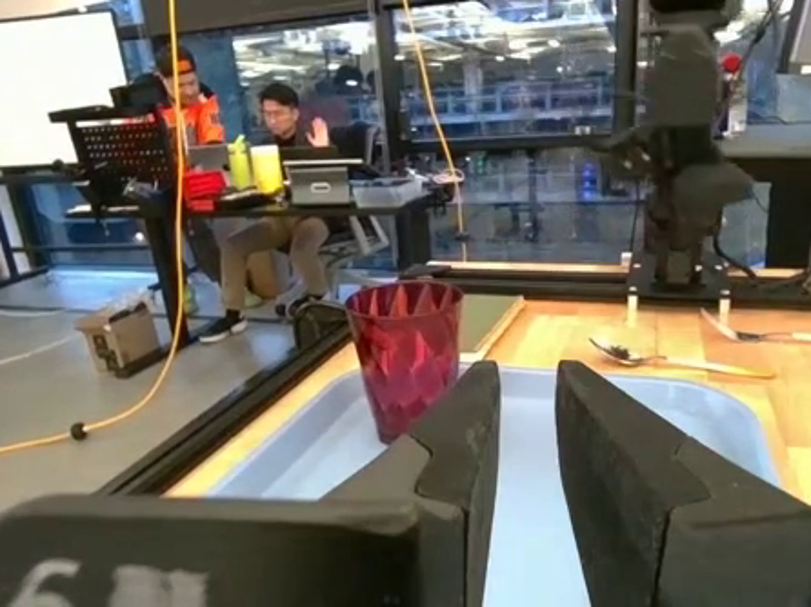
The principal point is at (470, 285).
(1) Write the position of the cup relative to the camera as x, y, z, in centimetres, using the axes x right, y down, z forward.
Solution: (-4.9, 4.6, 43.3)
